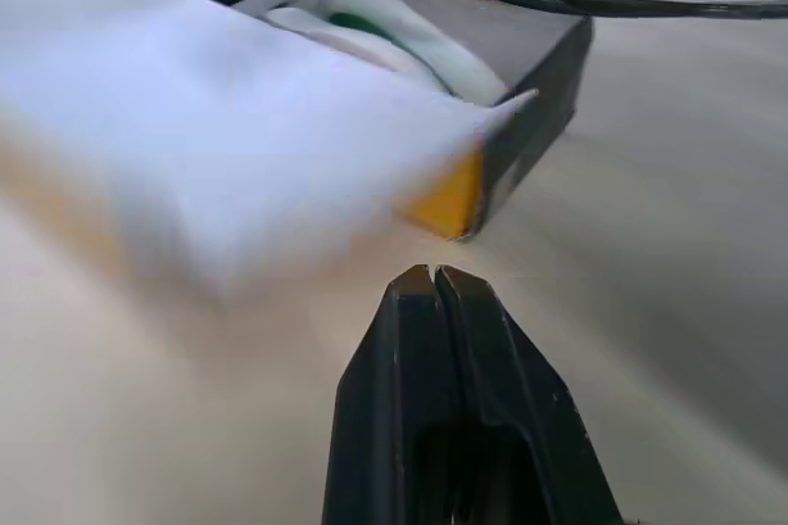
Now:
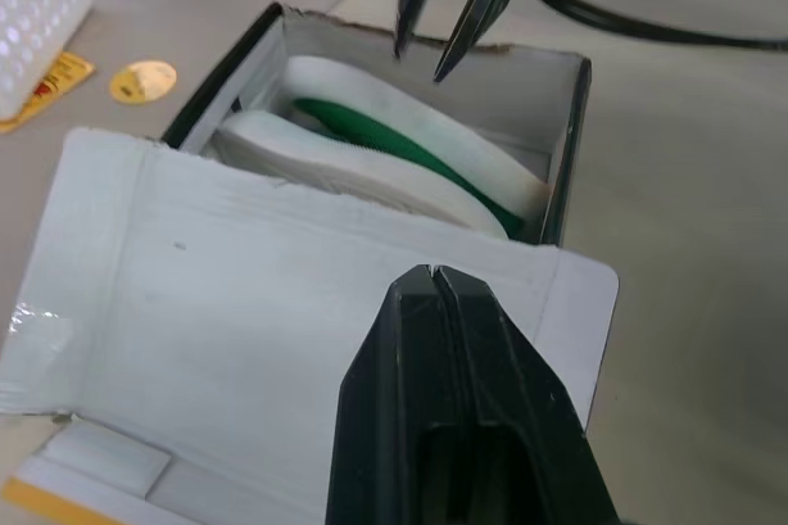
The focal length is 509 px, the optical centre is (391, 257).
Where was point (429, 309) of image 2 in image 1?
on the gripper
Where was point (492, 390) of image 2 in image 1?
on the gripper
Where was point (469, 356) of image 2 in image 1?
on the gripper
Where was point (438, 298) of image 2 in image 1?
on the gripper
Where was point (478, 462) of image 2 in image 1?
on the gripper
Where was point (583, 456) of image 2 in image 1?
on the gripper
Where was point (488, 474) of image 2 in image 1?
on the gripper
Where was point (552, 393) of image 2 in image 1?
on the gripper
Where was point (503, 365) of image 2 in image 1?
on the gripper
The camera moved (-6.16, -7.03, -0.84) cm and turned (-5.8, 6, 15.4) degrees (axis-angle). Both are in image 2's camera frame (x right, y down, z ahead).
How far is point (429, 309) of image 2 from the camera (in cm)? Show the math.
In image 1: it moves with the camera, so can't triangulate
Depth by eye: about 7.3 cm
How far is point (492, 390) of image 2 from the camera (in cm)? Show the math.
In image 1: it moves with the camera, so can't triangulate
Depth by eye: about 6.2 cm
